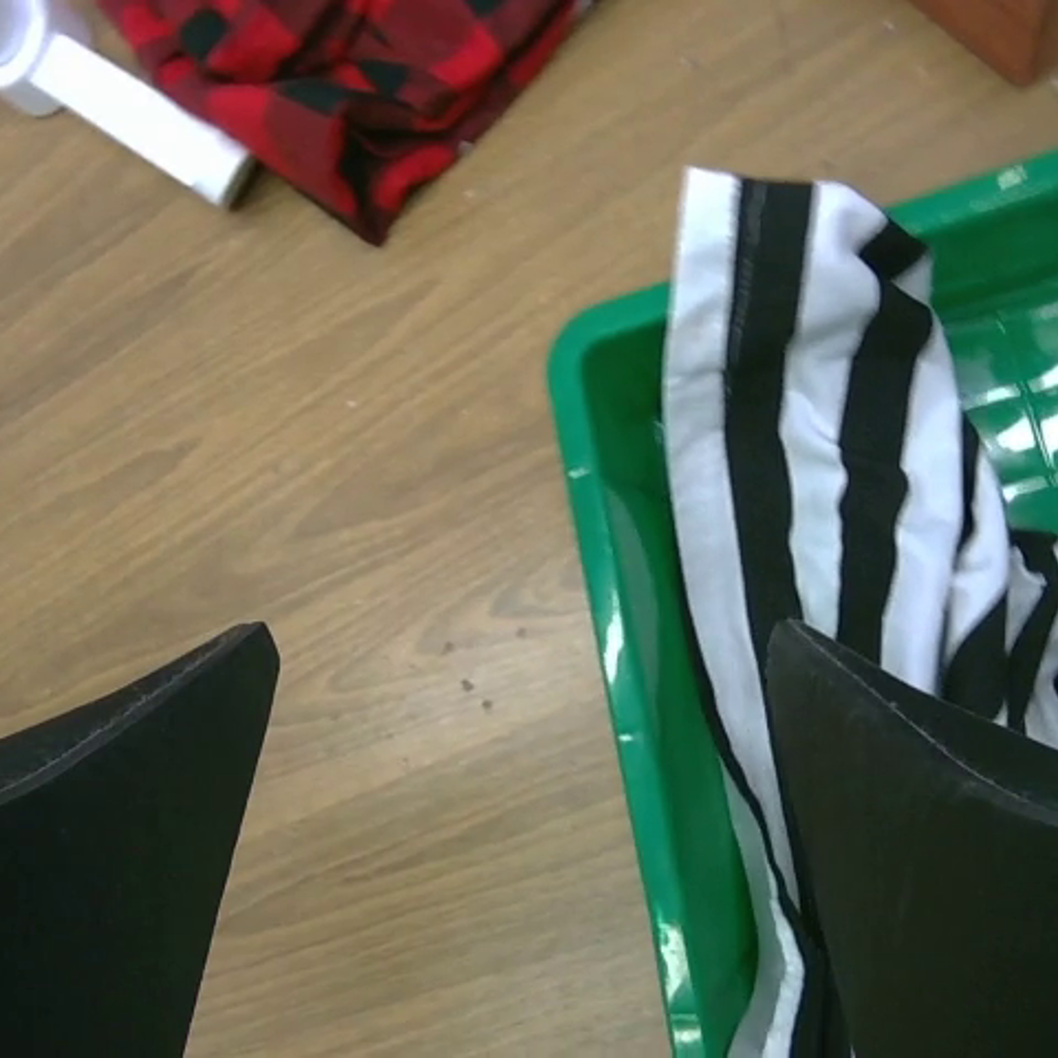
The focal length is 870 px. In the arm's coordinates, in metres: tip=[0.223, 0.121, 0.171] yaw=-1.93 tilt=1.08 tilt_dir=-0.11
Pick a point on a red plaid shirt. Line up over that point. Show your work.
Red plaid shirt: pixel (358, 98)
Going straight down, the gripper lands at: (711, 655)
Error right in the picture ≈ -0.120 m
Error up in the picture ≈ 0.208 m
Picture right, in the arm's axes = (cos(yaw), sin(yaw)) = (cos(-1.93), sin(-1.93)) = (-0.352, -0.936)
Picture up, in the arm's axes = (-sin(yaw), cos(yaw)) = (0.936, -0.352)
Move = error right * picture right + error up * picture up = -0.120 * (-0.352, -0.936) + 0.208 * (0.936, -0.352) = (0.237, 0.039) m
Target = tip + move = (0.223, 0.121) + (0.237, 0.039) = (0.460, 0.160) m
Length of the move = sqrt(0.237^2 + 0.039^2) = 0.240 m
Lined up before the move (within 0.02 m)? 0.240 >= 0.02, so no
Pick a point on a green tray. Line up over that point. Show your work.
Green tray: pixel (1048, 243)
Going straight down, the gripper lands at: (711, 655)
Error right in the picture ≈ 0.100 m
Error up in the picture ≈ 0.114 m
Picture right, in the arm's axes = (cos(yaw), sin(yaw)) = (cos(-1.93), sin(-1.93)) = (-0.352, -0.936)
Picture up, in the arm's axes = (-sin(yaw), cos(yaw)) = (0.936, -0.352)
Move = error right * picture right + error up * picture up = 0.100 * (-0.352, -0.936) + 0.114 * (0.936, -0.352) = (0.072, -0.134) m
Target = tip + move = (0.223, 0.121) + (0.072, -0.134) = (0.295, -0.013) m
Length of the move = sqrt(0.072^2 + (-0.134)^2) = 0.152 m
Lined up before the move (within 0.02 m)? 0.152 >= 0.02, so no
